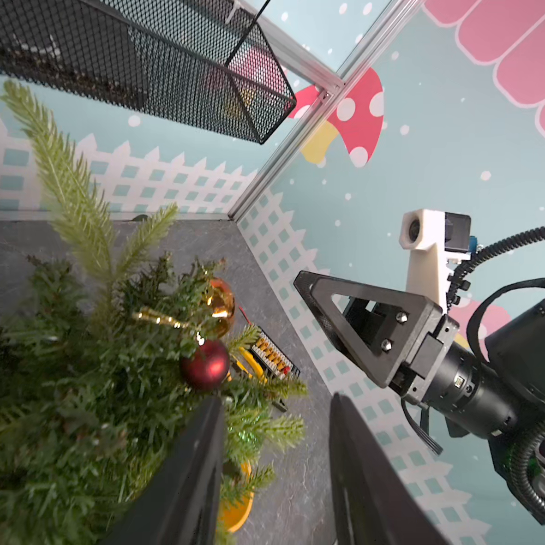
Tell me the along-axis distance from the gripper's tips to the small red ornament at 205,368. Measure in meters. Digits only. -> 0.058
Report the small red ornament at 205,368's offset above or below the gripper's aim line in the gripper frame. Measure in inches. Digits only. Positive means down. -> 1.0
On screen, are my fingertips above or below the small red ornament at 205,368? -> below
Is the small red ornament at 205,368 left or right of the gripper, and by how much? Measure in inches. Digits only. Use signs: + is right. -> -1.3
